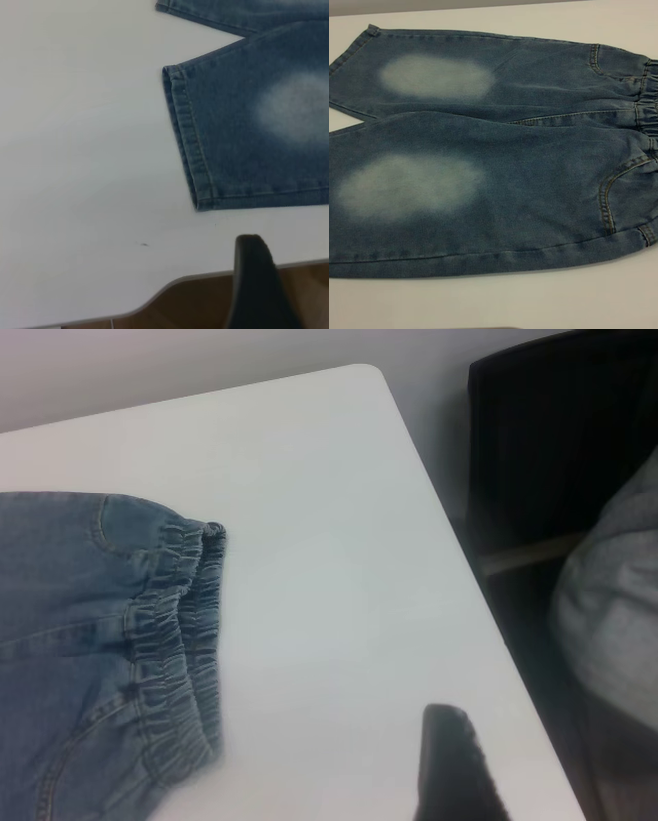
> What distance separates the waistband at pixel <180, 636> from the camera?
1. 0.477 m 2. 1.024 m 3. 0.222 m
1.
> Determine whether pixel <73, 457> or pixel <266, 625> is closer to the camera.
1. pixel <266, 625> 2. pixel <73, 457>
1.
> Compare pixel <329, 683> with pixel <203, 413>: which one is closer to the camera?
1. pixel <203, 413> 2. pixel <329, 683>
2.
